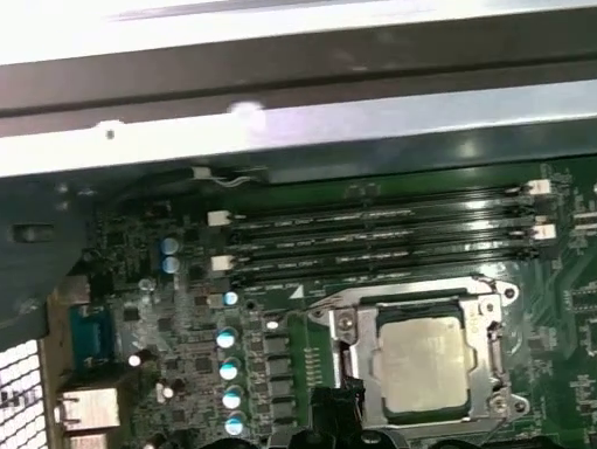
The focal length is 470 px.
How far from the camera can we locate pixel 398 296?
0.224m

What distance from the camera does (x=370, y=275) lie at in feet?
0.741

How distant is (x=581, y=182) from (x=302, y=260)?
0.473 ft

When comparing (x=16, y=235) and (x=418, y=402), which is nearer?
(x=16, y=235)

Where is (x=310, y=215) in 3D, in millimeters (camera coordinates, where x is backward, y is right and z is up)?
(-227, 6, 4)

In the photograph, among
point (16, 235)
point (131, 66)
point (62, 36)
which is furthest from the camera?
point (62, 36)

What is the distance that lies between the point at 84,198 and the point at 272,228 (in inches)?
3.36

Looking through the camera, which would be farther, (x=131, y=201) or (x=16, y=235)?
(x=131, y=201)

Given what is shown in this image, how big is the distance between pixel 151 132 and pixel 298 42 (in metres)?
0.029

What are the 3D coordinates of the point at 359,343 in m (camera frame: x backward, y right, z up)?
(-0.220, 0.029, -0.056)

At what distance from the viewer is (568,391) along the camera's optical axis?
0.225m

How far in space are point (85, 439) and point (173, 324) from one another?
0.061 meters

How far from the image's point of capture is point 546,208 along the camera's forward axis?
0.689 ft

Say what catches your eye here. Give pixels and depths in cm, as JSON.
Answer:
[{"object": "cpu", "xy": [428, 366], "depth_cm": 21.8}]

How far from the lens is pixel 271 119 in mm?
78

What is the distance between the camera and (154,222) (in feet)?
0.752

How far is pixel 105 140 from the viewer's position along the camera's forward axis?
78 millimetres

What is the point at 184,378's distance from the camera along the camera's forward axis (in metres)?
0.228
